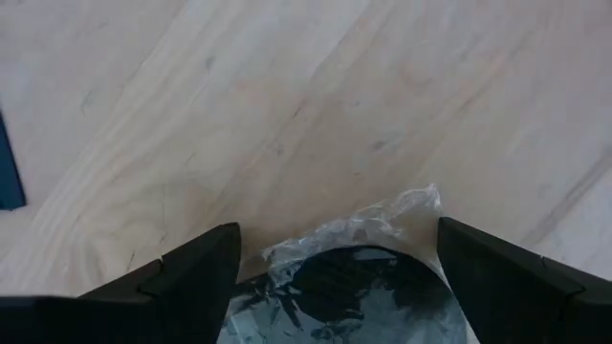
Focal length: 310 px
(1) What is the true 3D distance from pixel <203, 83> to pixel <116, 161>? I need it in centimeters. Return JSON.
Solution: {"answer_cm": 4}
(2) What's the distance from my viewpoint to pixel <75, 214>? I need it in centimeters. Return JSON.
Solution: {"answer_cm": 10}
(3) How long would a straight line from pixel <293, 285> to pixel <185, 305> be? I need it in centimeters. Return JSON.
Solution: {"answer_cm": 5}
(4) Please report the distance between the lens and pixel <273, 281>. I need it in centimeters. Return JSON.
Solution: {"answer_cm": 11}
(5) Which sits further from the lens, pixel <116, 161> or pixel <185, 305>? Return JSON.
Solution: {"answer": "pixel <116, 161>"}
